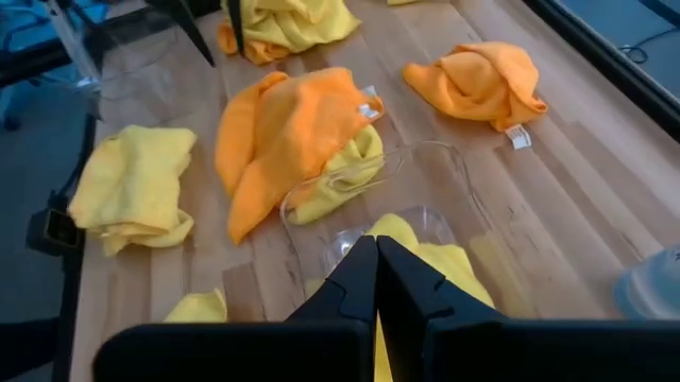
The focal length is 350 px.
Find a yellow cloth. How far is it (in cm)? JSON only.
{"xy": [125, 200], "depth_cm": 39.7}
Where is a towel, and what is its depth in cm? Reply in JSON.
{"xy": [478, 84], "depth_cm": 41.7}
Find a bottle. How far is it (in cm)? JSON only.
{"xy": [648, 285], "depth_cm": 27.8}
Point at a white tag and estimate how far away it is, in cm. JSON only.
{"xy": [515, 133], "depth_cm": 42.9}
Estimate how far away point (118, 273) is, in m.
0.427
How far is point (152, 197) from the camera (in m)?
0.404
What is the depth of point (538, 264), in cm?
35.1
